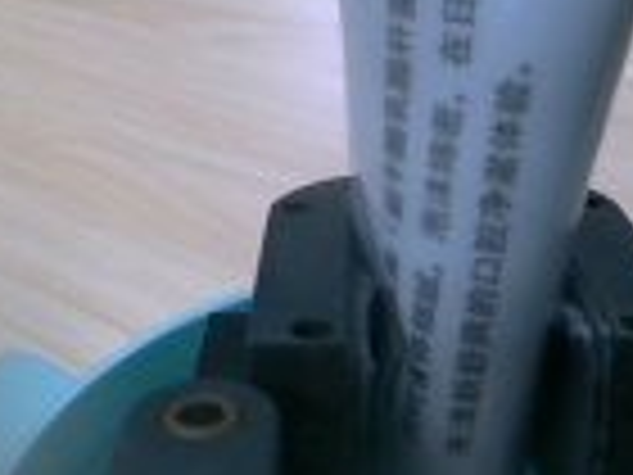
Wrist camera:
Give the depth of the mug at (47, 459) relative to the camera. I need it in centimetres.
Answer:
about 9.8 centimetres
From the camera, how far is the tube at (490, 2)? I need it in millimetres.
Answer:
about 72 millimetres
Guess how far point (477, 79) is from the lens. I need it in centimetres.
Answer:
about 7.5 centimetres
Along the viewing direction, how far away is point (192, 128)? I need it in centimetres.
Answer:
about 32.3 centimetres
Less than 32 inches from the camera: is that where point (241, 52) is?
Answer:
yep
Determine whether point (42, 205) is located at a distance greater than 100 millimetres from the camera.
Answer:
yep
